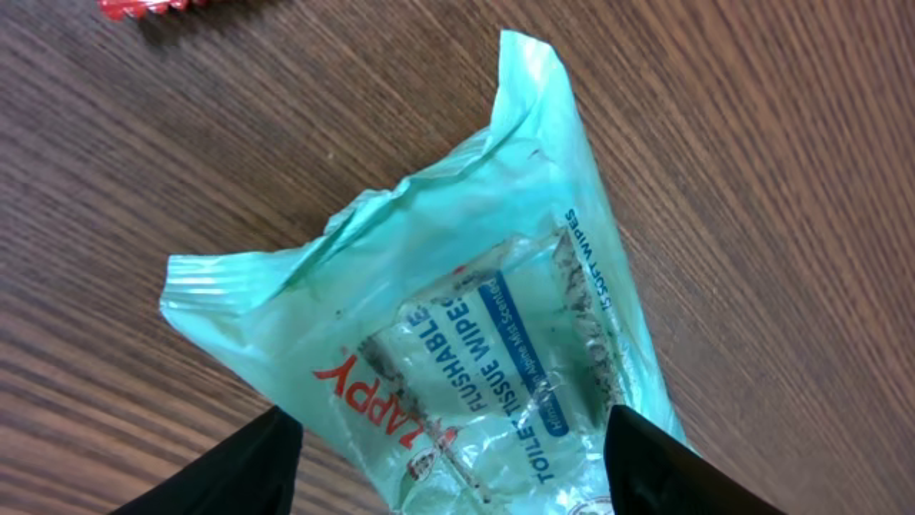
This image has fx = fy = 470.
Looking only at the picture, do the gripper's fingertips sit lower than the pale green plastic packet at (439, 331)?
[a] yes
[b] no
[a]

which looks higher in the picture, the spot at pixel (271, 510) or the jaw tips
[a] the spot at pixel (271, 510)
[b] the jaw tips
[b]

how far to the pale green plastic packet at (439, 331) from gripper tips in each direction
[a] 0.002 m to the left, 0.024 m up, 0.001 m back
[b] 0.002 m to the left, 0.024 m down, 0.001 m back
[a]

